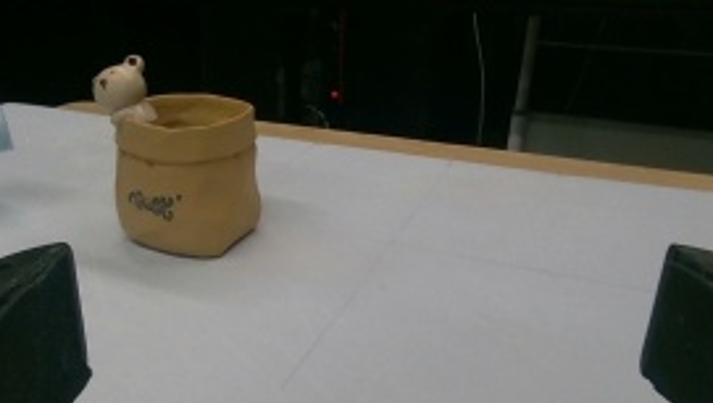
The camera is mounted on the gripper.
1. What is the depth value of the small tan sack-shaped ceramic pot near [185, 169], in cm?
29.3 centimetres
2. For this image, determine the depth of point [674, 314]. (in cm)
8.7 centimetres
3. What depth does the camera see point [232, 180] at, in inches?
12.2 inches
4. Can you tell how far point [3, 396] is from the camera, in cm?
6.4 centimetres
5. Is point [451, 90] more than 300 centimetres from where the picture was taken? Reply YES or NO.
NO
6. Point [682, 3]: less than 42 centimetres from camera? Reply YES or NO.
NO
